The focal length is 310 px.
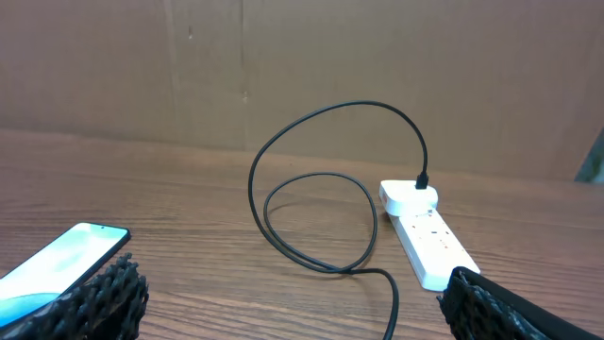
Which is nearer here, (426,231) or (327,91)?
(426,231)

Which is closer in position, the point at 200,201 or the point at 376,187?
the point at 200,201

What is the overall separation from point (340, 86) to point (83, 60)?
516mm

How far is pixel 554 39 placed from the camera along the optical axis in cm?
49.7

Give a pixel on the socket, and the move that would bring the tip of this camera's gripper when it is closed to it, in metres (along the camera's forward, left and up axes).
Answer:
[429,231], offset (0.285, -0.162, -0.044)

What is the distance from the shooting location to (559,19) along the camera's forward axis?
0.484 metres

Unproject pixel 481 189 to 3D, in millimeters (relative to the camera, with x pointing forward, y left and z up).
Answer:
(540, -324, -37)

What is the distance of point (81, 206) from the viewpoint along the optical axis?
43.4cm

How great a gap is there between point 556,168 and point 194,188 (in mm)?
674

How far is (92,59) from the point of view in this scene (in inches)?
23.89

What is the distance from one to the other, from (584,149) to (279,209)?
58.0cm

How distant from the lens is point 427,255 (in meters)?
0.341

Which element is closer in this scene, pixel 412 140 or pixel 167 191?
pixel 167 191

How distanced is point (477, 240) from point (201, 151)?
1.666ft

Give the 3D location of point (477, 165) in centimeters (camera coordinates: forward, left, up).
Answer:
(60.5, -35.3, 0.6)

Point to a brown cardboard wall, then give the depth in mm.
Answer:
(302, 66), 563 mm

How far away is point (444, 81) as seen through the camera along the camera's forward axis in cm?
54.6

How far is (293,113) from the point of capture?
0.603m

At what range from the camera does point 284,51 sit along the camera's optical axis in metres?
0.556
